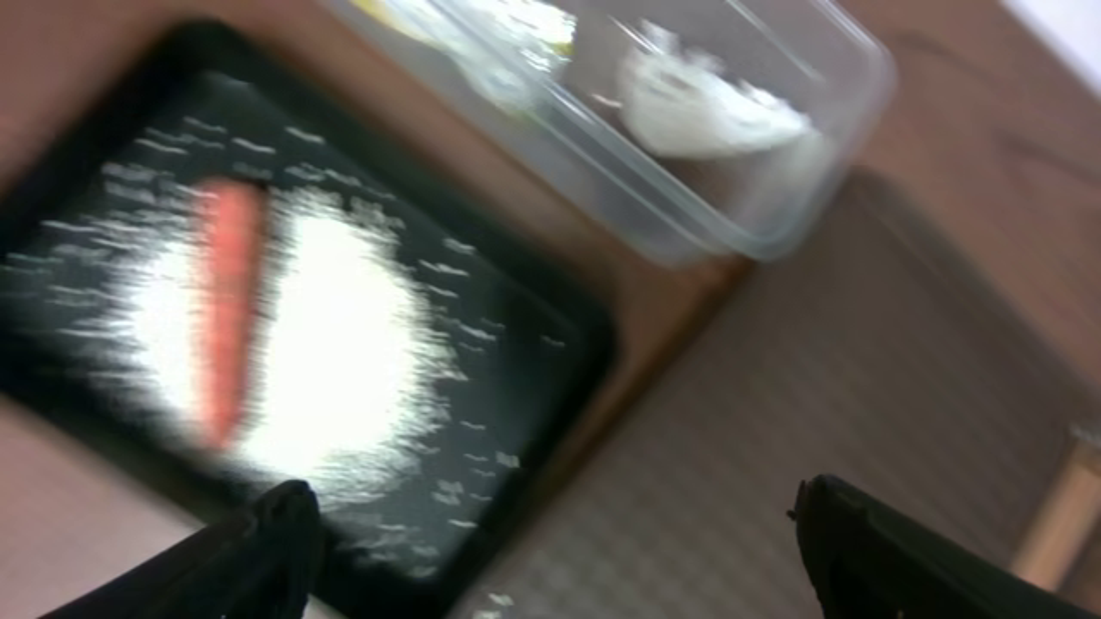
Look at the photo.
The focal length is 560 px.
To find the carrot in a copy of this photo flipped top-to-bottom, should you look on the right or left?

Left

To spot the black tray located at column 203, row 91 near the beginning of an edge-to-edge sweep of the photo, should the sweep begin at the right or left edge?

Left

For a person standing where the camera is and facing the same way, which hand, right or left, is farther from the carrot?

Right

